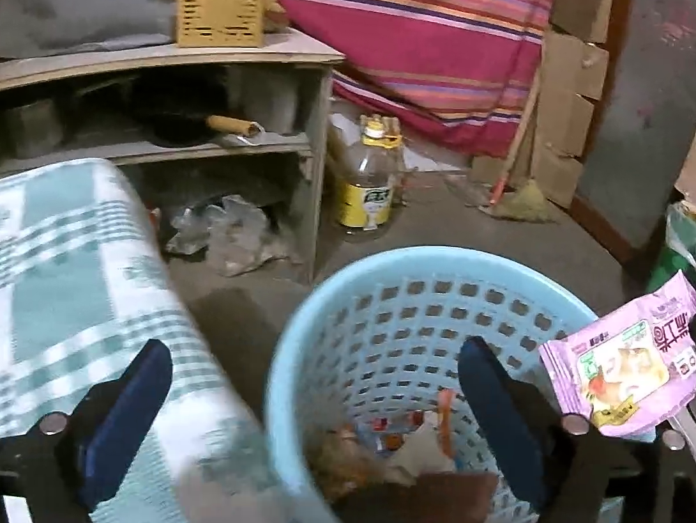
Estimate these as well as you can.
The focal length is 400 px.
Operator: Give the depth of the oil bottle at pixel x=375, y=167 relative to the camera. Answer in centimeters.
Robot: 104.3 cm.
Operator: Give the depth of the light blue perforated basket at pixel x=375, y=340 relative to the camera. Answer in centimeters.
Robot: 30.3 cm.
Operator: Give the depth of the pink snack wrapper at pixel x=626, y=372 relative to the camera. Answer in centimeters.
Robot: 13.8 cm.
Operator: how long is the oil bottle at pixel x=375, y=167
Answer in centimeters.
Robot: 34.2 cm.
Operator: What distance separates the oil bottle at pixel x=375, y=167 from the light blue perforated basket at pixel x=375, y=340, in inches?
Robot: 31.4 in.
